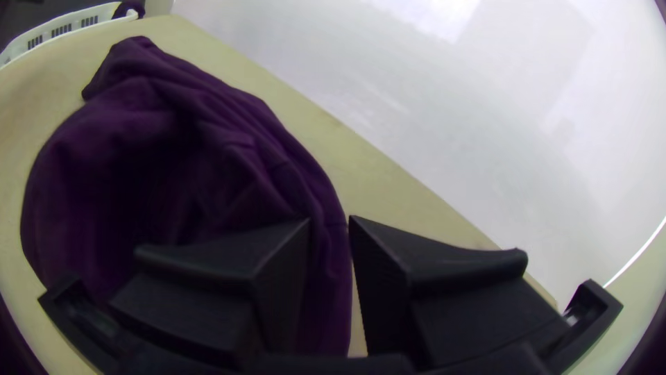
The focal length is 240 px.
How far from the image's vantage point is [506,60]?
306mm

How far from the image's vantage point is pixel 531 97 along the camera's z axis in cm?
30.3

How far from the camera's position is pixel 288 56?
0.516 meters

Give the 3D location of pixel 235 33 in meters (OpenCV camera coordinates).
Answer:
(-0.277, -0.356, 0.566)

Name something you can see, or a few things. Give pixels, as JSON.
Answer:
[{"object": "t-shirt", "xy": [166, 139]}]

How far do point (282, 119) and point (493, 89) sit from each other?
1.178ft

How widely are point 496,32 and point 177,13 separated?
3.551 ft

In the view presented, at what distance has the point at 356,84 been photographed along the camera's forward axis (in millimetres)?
465

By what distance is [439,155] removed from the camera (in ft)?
1.429

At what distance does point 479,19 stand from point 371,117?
0.293 metres

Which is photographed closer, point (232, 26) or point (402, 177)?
point (402, 177)

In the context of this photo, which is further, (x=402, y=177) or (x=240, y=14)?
(x=240, y=14)

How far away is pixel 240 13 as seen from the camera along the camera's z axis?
0.535m

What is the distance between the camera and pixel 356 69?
45.3cm

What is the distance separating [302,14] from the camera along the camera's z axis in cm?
45.7

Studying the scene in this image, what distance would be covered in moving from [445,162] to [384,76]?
0.672 ft

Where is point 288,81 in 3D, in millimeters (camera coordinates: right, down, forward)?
(-107, -185, 539)

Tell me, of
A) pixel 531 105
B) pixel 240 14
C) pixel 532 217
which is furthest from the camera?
pixel 240 14
